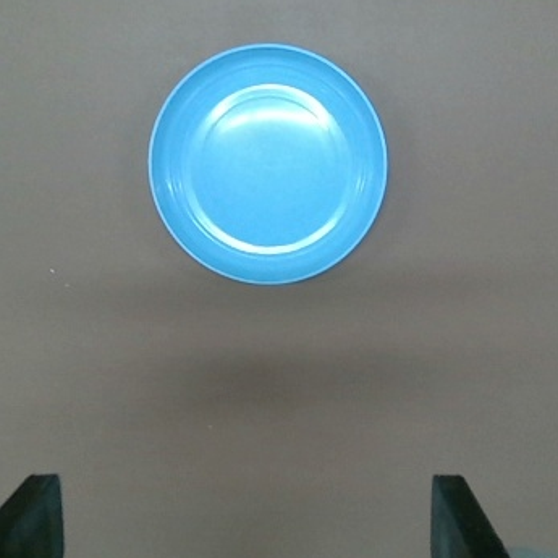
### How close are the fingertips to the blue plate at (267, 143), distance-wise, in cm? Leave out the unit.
39.8

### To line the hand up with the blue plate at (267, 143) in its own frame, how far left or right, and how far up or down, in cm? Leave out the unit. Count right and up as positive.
[-0.8, 12.1]

